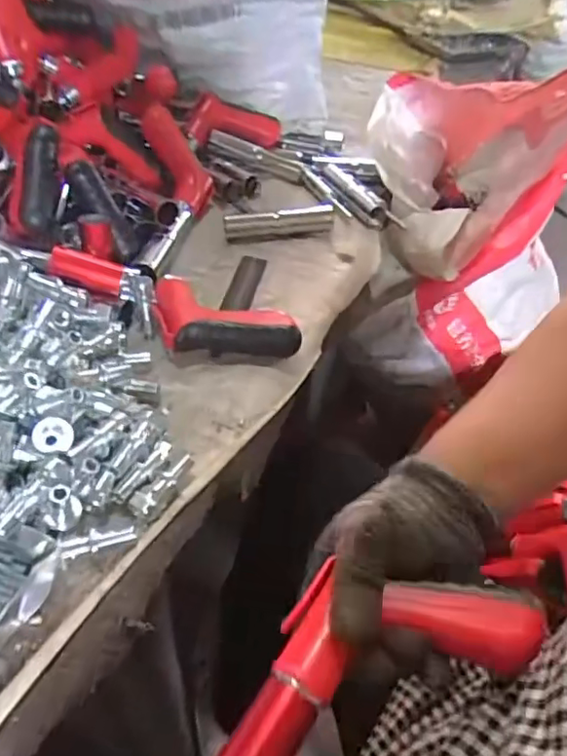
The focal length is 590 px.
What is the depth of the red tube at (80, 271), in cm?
52.3
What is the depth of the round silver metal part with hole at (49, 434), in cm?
37.2
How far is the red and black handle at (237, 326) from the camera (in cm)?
52.4
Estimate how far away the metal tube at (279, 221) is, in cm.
66.5
